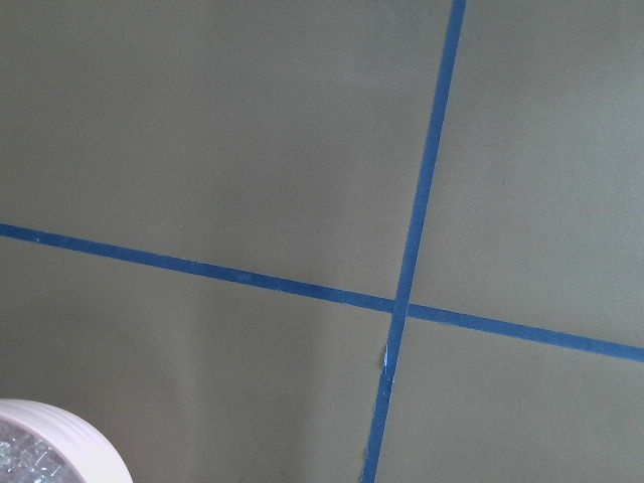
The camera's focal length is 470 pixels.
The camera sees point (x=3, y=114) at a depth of 37.6 cm.
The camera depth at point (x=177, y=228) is 36.3 cm.
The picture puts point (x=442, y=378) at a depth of 34.7 cm.
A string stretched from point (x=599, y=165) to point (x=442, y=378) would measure 19.7 cm.
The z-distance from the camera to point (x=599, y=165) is 34.5 cm.
